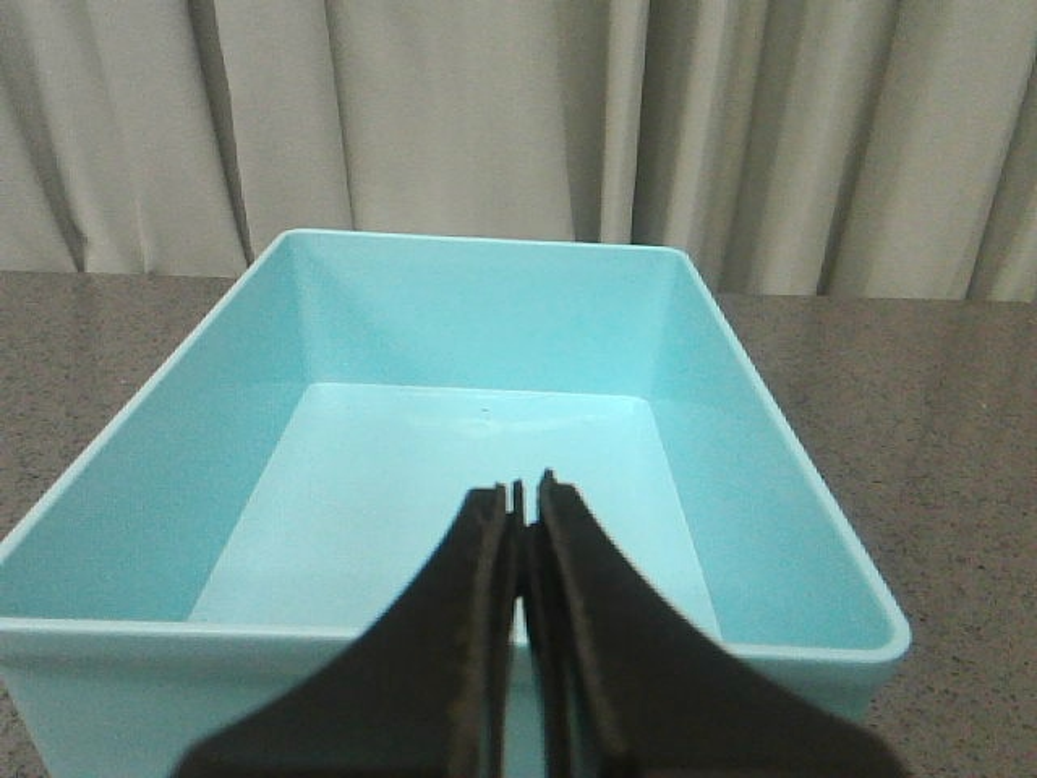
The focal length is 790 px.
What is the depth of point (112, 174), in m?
0.634
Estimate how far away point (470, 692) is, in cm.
6.7
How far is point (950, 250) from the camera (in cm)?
69.7
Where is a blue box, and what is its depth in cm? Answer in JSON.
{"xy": [373, 376], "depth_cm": 50.6}
